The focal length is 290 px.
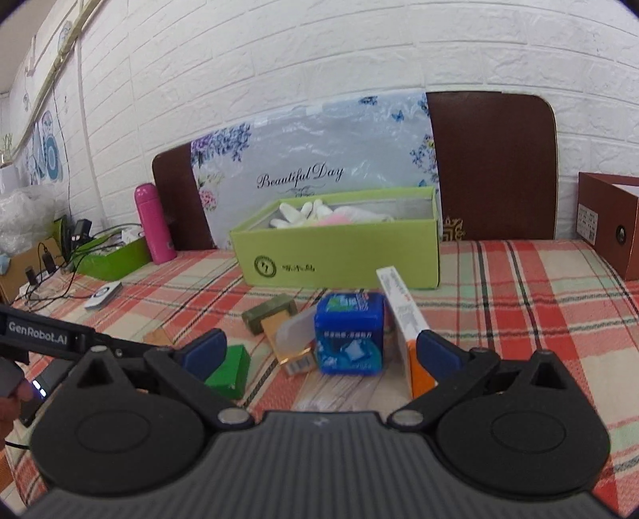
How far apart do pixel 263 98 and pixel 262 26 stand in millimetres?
154

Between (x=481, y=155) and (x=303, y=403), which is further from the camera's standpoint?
(x=481, y=155)

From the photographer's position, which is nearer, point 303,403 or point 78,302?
point 303,403

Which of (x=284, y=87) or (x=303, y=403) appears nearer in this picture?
(x=303, y=403)

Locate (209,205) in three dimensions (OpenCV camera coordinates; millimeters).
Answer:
(-242, -117, 611)

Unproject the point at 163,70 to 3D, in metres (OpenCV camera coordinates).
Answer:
(-0.378, -0.456, 0.536)

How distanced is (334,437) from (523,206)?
1.597 ft

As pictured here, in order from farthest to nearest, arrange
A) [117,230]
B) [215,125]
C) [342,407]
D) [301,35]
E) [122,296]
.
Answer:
[117,230], [215,125], [122,296], [301,35], [342,407]

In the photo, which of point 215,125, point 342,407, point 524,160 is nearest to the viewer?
point 342,407

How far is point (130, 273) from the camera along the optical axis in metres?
0.615

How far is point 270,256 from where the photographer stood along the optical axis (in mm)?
398

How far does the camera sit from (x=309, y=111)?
461mm

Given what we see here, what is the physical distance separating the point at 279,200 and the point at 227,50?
343 mm

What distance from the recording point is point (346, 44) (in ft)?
1.335

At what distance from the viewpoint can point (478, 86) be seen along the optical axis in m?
0.364

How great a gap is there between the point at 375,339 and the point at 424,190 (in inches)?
11.75

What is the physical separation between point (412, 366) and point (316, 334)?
0.080 meters

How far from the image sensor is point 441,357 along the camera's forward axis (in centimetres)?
9.9

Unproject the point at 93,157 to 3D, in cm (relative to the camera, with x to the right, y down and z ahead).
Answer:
(-77.8, -34.7, 75.5)

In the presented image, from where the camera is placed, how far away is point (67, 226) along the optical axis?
3.035 ft

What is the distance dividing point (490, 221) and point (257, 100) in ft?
1.546

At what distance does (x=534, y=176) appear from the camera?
0.367m

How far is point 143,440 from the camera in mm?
42
